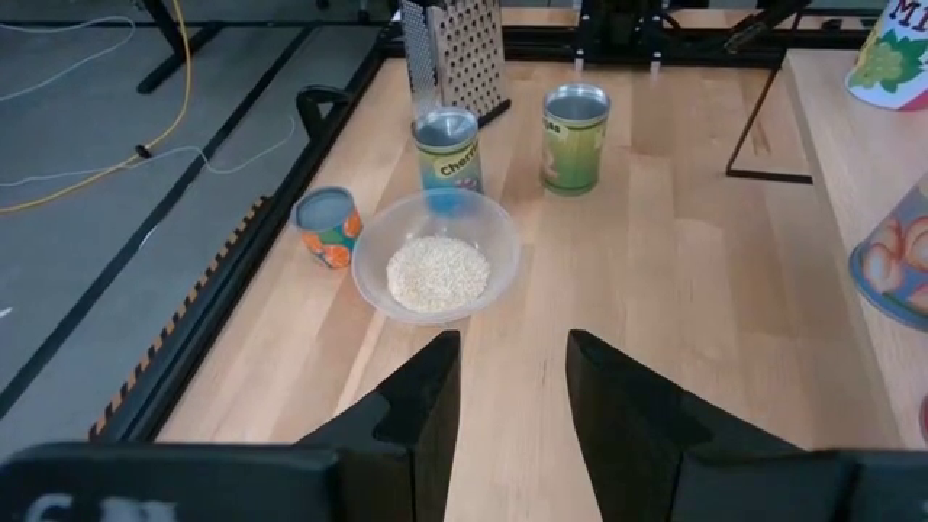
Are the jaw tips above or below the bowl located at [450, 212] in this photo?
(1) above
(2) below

(2)

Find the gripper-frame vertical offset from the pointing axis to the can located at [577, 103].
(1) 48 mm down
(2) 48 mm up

(2)

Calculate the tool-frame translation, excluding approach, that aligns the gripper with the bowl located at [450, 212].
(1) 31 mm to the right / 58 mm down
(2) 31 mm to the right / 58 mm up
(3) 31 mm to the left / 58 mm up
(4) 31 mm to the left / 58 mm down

(4)

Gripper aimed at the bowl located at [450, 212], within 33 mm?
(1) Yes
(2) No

(2)

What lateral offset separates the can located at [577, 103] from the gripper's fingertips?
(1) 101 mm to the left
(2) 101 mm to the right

(2)

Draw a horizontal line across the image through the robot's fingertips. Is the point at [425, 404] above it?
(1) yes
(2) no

(2)

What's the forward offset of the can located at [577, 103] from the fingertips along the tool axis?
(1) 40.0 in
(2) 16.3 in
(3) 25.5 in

(2)

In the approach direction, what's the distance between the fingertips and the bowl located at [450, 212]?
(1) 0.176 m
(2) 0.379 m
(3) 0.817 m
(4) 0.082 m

(2)

